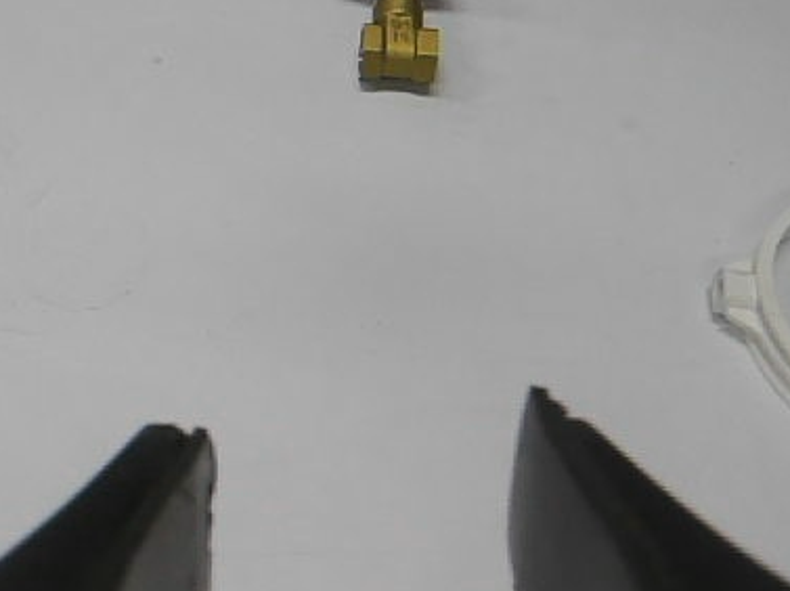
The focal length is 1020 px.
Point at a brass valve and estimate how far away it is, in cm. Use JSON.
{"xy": [399, 49], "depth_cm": 44.8}
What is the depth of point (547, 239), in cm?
41.8
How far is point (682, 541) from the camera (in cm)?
8.8
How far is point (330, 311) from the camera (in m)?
0.388
